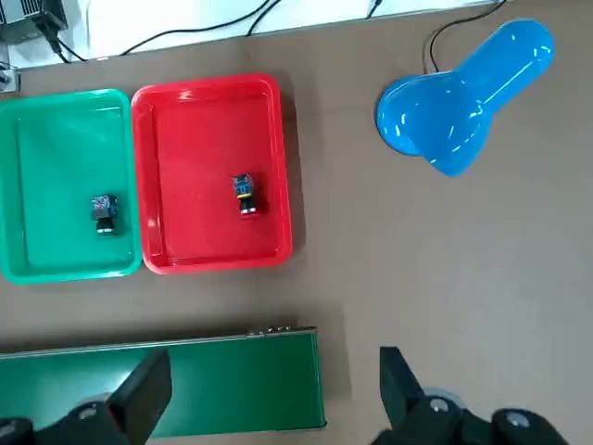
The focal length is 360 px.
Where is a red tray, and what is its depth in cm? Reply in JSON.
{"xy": [213, 130], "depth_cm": 64.8}
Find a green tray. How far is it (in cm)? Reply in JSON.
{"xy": [67, 153], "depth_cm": 66.3}
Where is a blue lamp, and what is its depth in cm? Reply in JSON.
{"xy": [435, 116], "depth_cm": 32.8}
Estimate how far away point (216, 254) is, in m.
0.65
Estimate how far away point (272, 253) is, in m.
0.63
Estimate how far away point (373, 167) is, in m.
0.63
